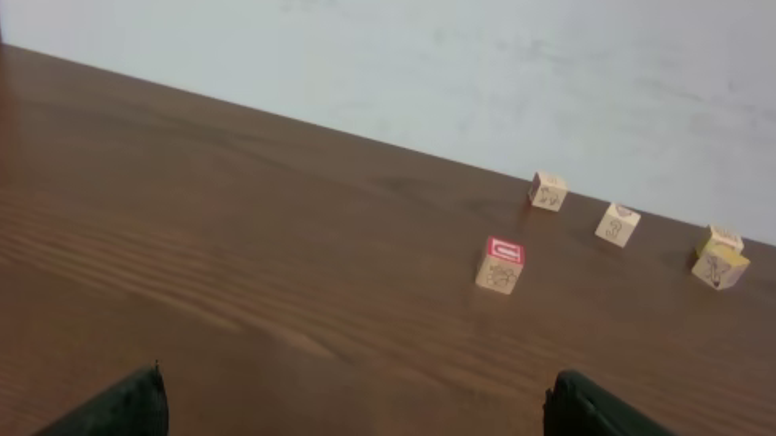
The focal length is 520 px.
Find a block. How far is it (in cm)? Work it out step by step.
Position in the image: (501, 268)
Edges: (494, 290), (508, 243)
Size in pixels = sqrt((508 - 494)**2 + (290 - 243)**2) = 49 px
Actual size ~ 3.9 cm
Distance = focal length * actual size / size in pixels = 520 * 3.9 / 49 = 41.4 cm
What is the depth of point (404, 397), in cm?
30.8
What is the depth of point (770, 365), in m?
0.406
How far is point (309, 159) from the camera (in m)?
0.545
